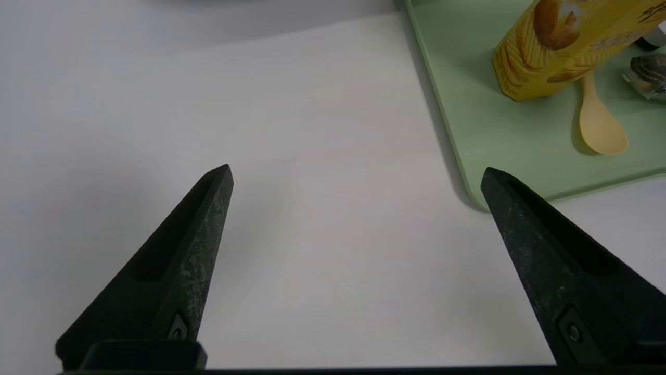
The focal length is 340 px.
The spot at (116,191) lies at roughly 30 cm from the camera.
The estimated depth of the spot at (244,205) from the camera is 30 cm.
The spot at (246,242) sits 29 cm from the camera.
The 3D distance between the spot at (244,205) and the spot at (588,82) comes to 35 cm.
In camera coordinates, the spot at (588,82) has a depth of 32 cm.
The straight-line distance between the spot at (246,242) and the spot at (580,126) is 33 cm.
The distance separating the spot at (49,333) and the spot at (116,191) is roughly 12 cm.
